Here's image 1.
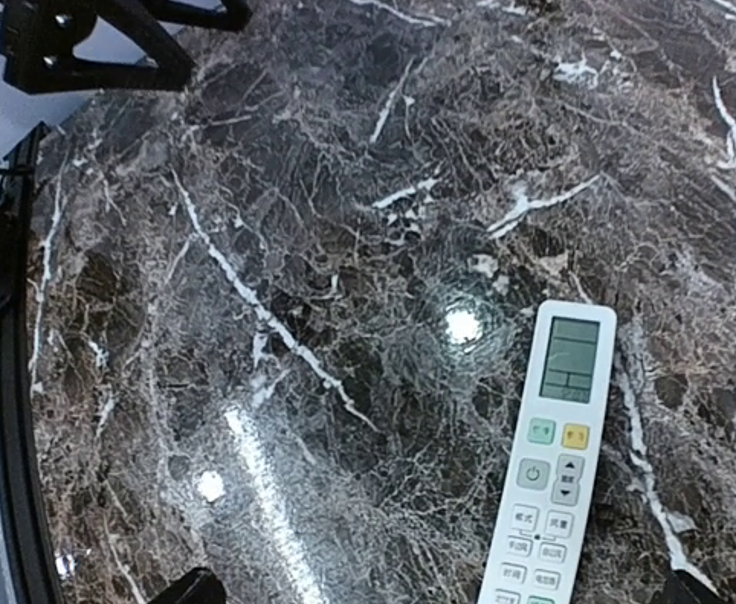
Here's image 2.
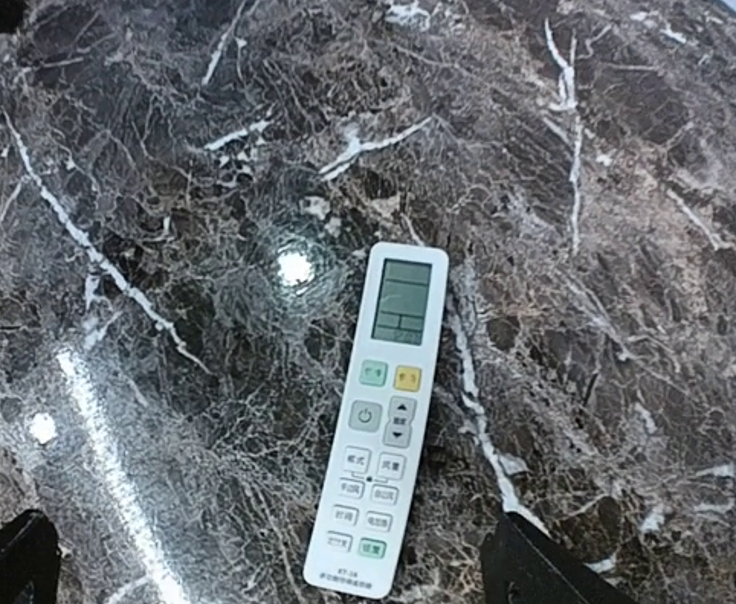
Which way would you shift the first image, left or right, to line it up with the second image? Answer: Left.
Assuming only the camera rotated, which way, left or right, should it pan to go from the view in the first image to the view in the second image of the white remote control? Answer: Right.
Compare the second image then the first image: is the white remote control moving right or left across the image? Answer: Right.
